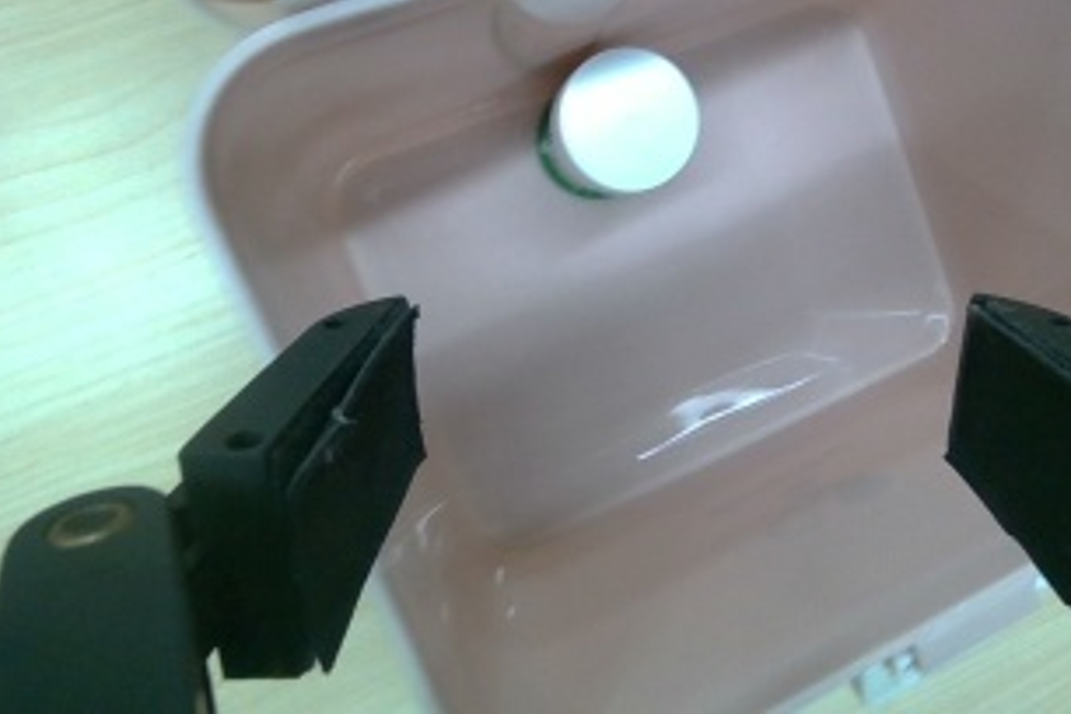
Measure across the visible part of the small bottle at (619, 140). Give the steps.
True size ≈ 4.0 cm
Opposite edges: (619, 47), (619, 194)
Size in pixels = 194 - 47 = 147 px
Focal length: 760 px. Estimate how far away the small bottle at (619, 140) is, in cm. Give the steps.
Distance from the camera = focal length * true size / size in pixels = 760 * 4.0 / 147 = 20.7 cm
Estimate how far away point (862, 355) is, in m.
0.293
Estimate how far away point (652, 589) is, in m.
0.216
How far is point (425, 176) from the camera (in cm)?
25.2
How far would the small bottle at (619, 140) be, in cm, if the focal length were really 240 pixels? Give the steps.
Distance from the camera = focal length * true size / size in pixels = 240 * 4.0 / 147 = 6.5 cm
